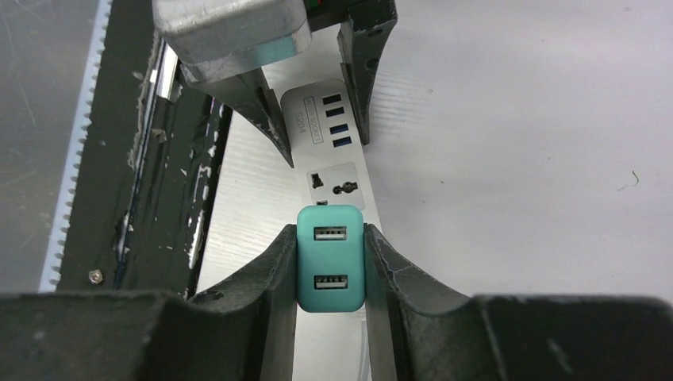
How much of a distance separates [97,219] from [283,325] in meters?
0.262

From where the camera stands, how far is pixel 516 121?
254 millimetres

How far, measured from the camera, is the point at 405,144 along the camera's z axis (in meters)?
0.262

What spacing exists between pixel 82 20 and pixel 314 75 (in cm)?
20.8

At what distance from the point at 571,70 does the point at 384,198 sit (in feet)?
0.550

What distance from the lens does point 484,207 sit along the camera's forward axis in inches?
9.99

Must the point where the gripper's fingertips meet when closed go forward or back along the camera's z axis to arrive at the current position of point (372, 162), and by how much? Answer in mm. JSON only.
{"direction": "forward", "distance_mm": 114}

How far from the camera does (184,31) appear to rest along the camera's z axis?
9.2 centimetres

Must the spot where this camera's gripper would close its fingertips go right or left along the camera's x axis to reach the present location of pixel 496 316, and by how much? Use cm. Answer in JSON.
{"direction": "right", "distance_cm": 1.7}

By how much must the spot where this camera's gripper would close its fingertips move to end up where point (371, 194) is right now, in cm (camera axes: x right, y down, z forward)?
(2.6, -1.5, 8.3)

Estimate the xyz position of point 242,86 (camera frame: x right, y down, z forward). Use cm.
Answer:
(-4.7, -5.3, 17.4)

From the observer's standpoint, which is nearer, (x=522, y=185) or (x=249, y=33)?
(x=249, y=33)

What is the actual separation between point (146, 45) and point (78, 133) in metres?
0.093

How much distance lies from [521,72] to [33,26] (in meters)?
0.405

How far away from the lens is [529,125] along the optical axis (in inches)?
9.97

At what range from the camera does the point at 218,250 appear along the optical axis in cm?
27.2

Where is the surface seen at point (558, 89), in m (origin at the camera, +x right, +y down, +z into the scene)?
(0.166, -0.076, 0.252)

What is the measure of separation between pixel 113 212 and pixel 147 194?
0.031 meters

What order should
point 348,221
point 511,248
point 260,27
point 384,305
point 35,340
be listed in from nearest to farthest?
point 35,340 < point 384,305 < point 260,27 < point 348,221 < point 511,248

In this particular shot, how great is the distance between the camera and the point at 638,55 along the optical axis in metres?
0.248

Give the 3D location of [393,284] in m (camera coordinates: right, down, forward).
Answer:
(0.014, 0.022, 0.082)

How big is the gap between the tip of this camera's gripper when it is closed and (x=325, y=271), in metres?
0.025

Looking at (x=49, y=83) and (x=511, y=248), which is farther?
(x=49, y=83)

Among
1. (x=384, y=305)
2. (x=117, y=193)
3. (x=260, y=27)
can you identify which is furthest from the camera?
(x=117, y=193)

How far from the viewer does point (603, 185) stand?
246 mm

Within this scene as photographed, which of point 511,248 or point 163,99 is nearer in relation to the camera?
point 511,248

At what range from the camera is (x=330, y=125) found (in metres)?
0.237
